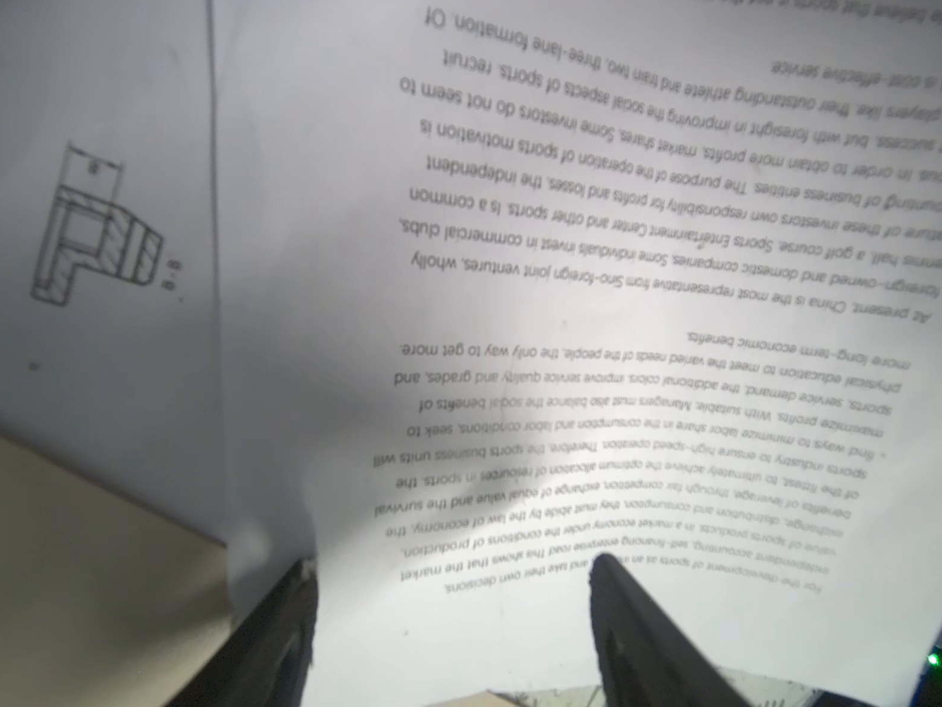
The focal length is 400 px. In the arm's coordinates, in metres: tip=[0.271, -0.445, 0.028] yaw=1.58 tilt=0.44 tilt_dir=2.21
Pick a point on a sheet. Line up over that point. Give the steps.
Sheet: at (626, 241)
Where the gripper would land: (429, 541)
Offset right in the image: about 0.053 m
Offset up in the image: about 0.073 m
Image right, in the arm's axes = (cos(yaw), sin(yaw)) = (cos(1.58), sin(1.58)) = (-0.009, 1.000)
Image up, in the arm's axes = (-sin(yaw), cos(yaw)) = (-1.000, -0.009)
Move = offset right * image right + offset up * image up = 0.053 * (-0.009, 1.000) + 0.073 * (-1.000, -0.009) = (-0.073, 0.052) m
New position = tip + move = (0.271, -0.445) + (-0.073, 0.052) = (0.198, -0.393) m
Distance to move = sqrt((-0.073)^2 + 0.052^2) = 0.090 m
Lined up to begin with (within 0.02 m)? 0.090 >= 0.02, so no
